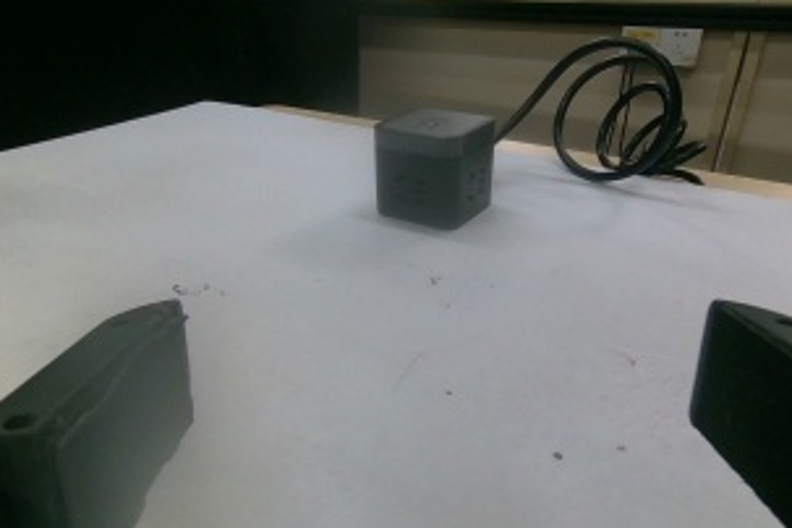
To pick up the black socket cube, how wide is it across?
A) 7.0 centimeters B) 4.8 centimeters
A) 7.0 centimeters
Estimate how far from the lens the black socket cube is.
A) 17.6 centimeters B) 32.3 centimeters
B) 32.3 centimeters
